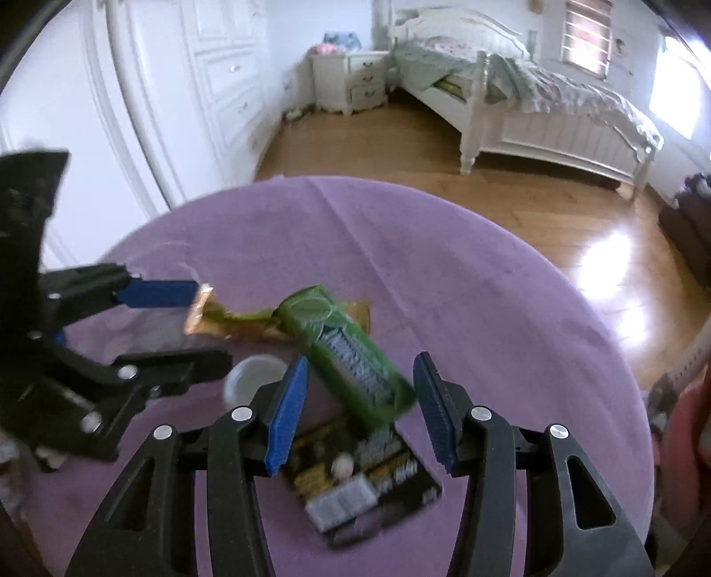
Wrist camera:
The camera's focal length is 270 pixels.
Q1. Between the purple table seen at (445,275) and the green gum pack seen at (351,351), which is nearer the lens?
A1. green gum pack

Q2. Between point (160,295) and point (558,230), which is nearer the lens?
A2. point (160,295)

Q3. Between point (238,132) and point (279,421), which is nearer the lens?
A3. point (279,421)

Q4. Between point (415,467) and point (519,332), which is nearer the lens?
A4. point (415,467)

